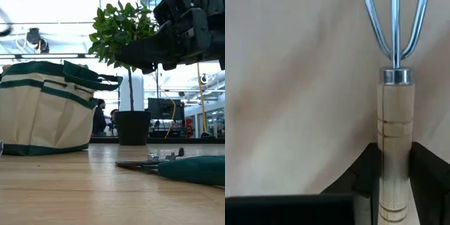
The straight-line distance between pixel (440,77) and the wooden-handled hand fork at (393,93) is 30 mm.
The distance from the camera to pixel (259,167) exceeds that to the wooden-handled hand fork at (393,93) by 30 mm.
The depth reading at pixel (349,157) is 106 mm.
